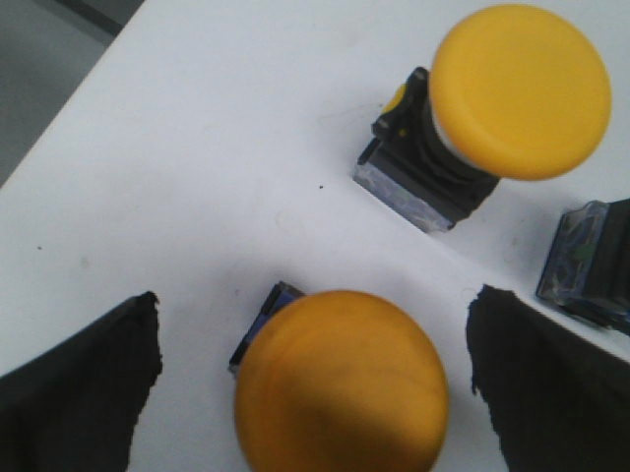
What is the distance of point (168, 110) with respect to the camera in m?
0.17

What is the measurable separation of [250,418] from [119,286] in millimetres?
90

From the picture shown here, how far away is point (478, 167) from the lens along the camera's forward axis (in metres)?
0.10

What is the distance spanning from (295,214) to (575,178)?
106 millimetres

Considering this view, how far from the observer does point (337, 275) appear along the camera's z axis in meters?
0.16

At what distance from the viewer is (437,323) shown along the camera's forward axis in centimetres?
16.6

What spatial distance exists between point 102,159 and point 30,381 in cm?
10.4

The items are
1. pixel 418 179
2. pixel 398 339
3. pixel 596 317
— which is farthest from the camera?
pixel 596 317

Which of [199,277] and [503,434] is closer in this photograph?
[503,434]

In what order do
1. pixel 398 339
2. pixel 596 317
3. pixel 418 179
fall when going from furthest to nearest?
1. pixel 596 317
2. pixel 418 179
3. pixel 398 339

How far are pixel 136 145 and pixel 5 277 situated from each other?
5.8cm

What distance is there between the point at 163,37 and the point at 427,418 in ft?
0.49

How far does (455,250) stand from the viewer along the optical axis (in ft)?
0.56

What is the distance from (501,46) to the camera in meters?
0.10

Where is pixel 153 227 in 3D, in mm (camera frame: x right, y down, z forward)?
(-54, 4, 160)

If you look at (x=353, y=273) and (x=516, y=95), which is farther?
(x=353, y=273)

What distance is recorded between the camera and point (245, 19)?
17.6 cm

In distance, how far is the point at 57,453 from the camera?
0.236 ft

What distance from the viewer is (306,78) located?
0.17 m

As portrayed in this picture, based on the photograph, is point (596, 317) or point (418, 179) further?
point (596, 317)

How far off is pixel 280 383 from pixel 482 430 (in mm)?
108

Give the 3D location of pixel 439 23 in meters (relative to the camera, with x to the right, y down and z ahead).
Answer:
(0.047, -0.073, 0.185)

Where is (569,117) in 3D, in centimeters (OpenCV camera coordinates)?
(5.2, -2.0, 9.9)
